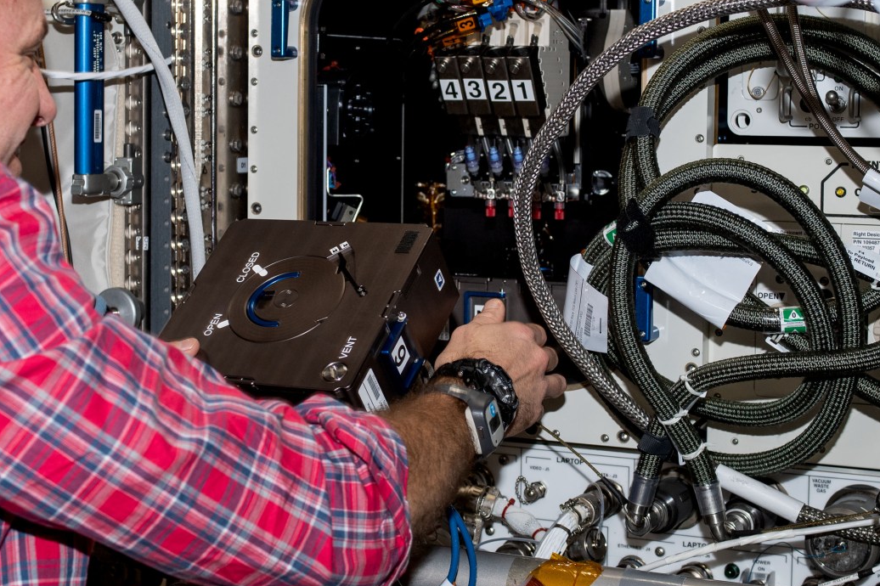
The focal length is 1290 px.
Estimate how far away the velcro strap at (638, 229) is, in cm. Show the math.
Edges: (621, 211), (655, 257)
Physical size ≈ 10.5 cm
Apparent size = √((655 - 621)² + (257 - 211)²) = 57 px
Distance from the camera = focal length × physical size / apparent size = 1290 × 10.5 / 57 = 237.6 cm
